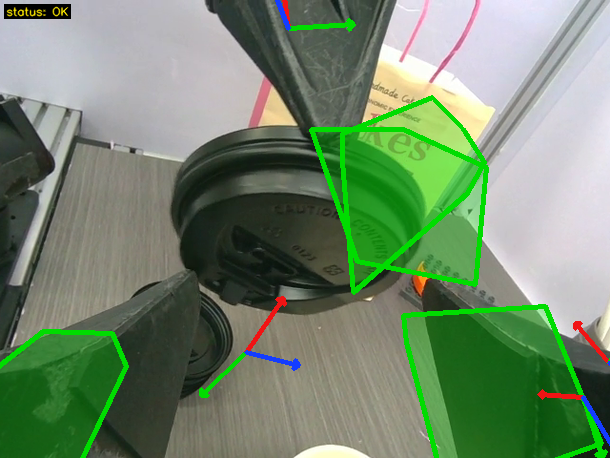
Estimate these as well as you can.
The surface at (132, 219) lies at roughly 49.6 centimeters from the camera.
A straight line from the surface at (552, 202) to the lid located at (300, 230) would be 71.7 centimeters long.
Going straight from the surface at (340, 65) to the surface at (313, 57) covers 0.8 centimeters.
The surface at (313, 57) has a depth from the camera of 11.4 centimeters.
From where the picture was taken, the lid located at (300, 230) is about 12.3 centimeters away.
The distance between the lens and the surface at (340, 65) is 11.6 centimeters.
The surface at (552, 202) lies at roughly 69.6 centimeters from the camera.
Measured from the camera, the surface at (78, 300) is 38.9 centimeters away.
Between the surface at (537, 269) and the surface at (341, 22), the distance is 71.5 centimeters.
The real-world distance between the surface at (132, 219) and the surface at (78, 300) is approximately 13.2 centimeters.
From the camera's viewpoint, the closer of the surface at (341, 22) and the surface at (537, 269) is the surface at (341, 22).
